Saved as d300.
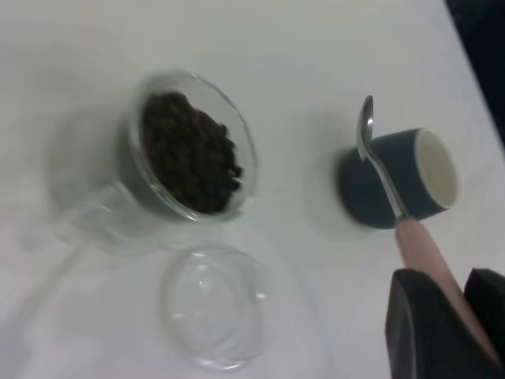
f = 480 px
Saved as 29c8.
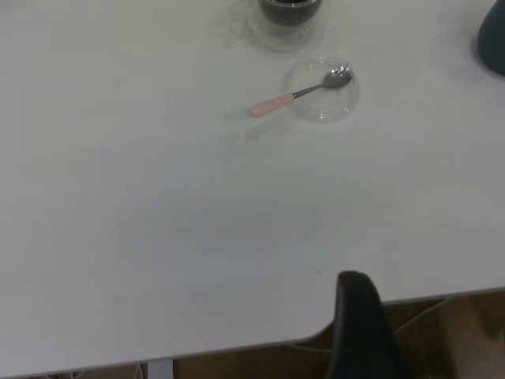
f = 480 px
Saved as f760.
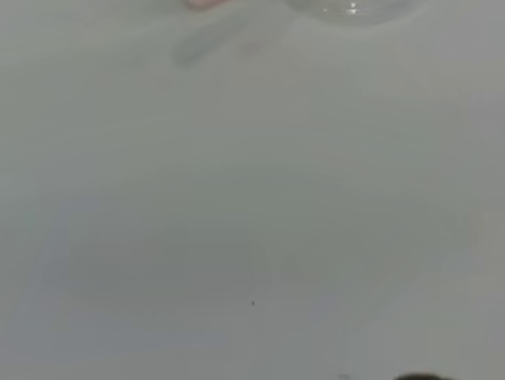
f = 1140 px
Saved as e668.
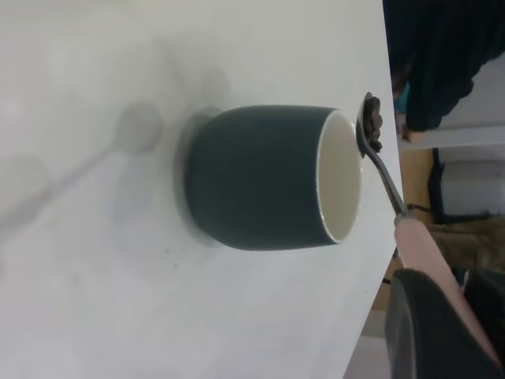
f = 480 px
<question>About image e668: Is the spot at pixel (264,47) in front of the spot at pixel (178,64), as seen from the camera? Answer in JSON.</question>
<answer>{"answer": false}</answer>
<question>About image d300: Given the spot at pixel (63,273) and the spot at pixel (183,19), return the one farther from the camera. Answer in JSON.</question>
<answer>{"answer": "spot at pixel (183,19)"}</answer>
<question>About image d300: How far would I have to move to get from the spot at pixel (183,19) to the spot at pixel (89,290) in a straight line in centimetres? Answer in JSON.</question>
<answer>{"answer_cm": 23.2}</answer>
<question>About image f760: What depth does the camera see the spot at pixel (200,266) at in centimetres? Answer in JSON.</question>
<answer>{"answer_cm": 49.7}</answer>
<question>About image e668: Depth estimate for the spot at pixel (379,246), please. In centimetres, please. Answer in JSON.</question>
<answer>{"answer_cm": 69.6}</answer>
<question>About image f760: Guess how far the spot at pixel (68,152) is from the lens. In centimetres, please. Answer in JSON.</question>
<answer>{"answer_cm": 51.8}</answer>
